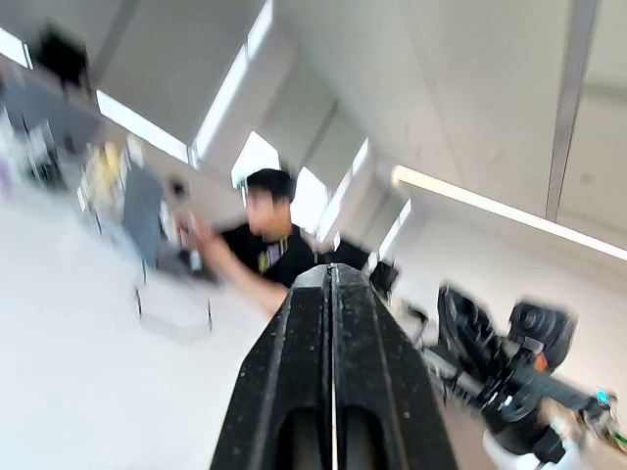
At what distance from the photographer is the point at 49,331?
437 millimetres

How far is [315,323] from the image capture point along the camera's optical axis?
0.207 ft

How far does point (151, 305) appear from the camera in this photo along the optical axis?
658 millimetres

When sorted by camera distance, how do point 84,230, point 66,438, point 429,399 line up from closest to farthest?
point 429,399
point 66,438
point 84,230

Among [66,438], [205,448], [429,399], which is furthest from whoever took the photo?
[205,448]

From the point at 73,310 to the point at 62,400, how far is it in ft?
0.682

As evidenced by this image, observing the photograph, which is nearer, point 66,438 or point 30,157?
point 66,438

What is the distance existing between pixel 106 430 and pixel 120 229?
0.755 m

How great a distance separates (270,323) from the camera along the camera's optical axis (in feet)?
0.215

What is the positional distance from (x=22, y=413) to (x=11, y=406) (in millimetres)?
14

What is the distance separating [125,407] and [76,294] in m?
0.283

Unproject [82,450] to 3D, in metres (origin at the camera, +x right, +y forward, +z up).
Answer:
(-0.259, 0.316, -0.211)

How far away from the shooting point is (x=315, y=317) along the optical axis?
0.065m

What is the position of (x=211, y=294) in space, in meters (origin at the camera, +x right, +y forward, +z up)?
(-0.340, 0.896, -0.120)

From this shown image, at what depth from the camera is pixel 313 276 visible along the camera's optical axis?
0.080 meters

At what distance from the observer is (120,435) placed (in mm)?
356

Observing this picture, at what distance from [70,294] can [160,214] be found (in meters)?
0.283

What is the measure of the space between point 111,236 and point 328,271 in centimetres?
99.2

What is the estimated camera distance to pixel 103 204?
96.3cm

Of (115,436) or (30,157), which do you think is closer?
(115,436)

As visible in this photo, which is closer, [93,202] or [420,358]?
[420,358]

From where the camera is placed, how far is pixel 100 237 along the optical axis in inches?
32.37

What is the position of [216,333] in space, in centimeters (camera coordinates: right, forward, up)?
(-25.4, 70.1, -18.6)
